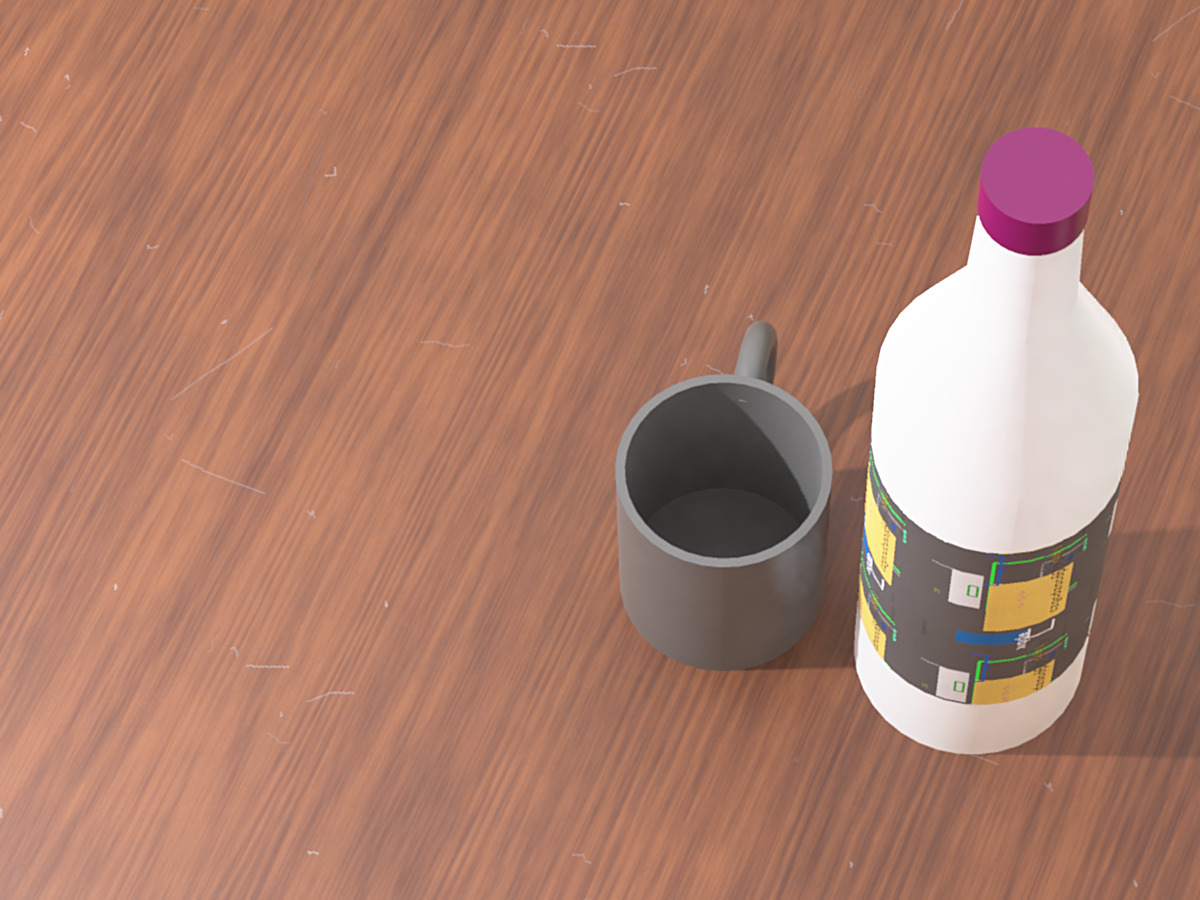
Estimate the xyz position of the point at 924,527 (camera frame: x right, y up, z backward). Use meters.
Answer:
(0.096, -0.023, -1.181)

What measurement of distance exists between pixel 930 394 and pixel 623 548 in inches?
7.37

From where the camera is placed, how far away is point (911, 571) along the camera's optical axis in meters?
1.212

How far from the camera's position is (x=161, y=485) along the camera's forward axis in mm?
1363

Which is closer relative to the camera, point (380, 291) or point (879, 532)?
point (879, 532)

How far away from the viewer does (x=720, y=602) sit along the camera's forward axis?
4.199 ft

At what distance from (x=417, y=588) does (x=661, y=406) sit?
11.6 cm

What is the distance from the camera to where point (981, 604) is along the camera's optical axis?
1.210 metres

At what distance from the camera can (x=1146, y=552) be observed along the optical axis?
1344 millimetres

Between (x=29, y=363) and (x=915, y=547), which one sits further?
(x=29, y=363)

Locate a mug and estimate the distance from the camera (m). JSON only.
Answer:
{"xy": [723, 502], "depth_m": 1.351}

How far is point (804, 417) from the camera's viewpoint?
50.43 inches

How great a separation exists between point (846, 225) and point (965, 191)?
4.4 centimetres

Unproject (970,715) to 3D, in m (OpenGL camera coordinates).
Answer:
(0.119, -0.085, -1.284)

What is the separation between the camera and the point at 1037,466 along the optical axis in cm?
114.0

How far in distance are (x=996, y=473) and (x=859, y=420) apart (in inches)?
9.06

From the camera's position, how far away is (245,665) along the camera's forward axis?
52.43 inches

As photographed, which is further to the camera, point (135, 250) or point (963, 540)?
point (135, 250)
